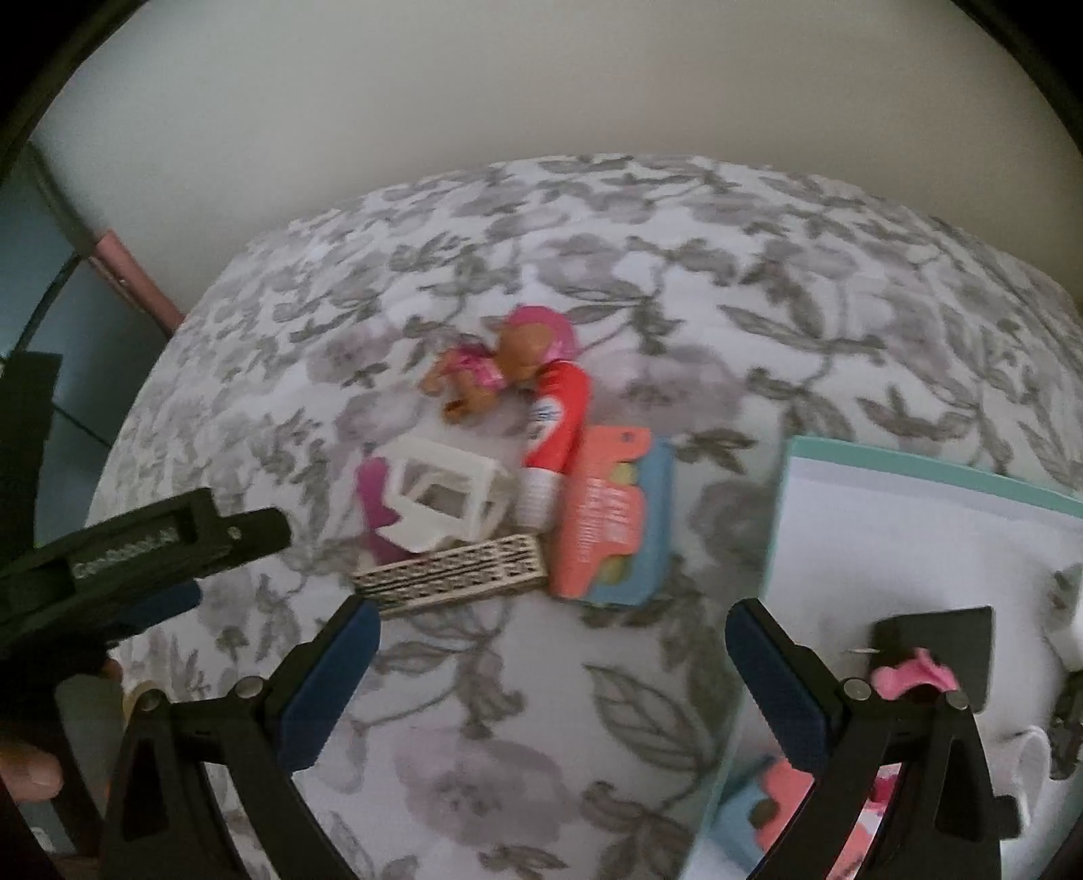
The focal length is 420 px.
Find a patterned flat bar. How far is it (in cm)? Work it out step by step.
Pixel: (452, 574)
Edge pixels: (443, 550), (454, 602)
Apparent size = √((454 - 443)² + (602 - 550)²) = 53 px
Real size ≈ 2.1 cm
Depth = focal length · real size / apparent size = 420 · 2.1 / 53 = 16.6 cm
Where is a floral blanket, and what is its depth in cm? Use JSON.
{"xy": [677, 285], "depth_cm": 21.2}
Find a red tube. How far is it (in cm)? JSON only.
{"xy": [557, 434], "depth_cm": 17.1}
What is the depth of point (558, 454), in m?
0.169
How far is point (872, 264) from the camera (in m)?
0.191
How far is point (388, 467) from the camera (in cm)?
20.0
